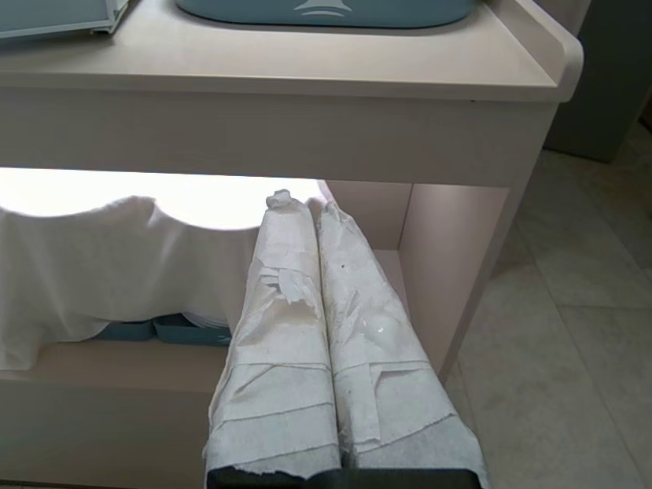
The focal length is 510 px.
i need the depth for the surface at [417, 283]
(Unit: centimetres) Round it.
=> 87 centimetres
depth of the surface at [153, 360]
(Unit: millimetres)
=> 784 millimetres
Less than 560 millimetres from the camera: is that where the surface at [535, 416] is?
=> no
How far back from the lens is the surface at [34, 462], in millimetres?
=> 903 millimetres
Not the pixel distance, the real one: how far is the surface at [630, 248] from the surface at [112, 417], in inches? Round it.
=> 63 inches
